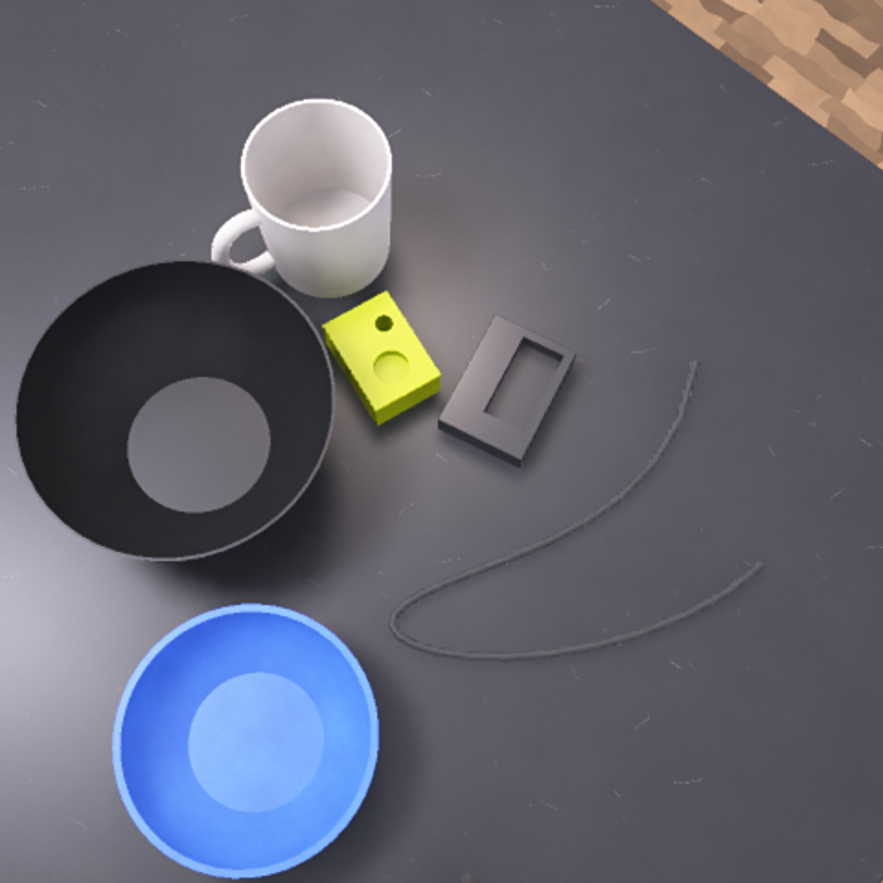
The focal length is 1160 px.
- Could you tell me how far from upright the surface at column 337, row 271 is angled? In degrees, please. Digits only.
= 3
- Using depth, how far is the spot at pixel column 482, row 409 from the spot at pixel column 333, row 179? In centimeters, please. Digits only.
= 17.9
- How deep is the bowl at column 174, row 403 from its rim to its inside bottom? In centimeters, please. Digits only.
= 6.9
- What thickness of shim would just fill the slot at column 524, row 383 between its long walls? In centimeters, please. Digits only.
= 2.7
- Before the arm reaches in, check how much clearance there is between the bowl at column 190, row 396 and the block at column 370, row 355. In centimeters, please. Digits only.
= 2.6
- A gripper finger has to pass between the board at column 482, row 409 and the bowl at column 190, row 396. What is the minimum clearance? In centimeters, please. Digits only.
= 7.0
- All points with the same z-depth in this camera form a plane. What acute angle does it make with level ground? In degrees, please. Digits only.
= 18
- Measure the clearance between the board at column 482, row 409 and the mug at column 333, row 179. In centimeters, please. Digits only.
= 7.8
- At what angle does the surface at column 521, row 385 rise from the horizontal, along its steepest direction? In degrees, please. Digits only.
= 0
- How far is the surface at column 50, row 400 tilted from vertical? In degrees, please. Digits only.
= 27
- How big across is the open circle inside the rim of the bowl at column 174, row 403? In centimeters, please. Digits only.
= 16.9
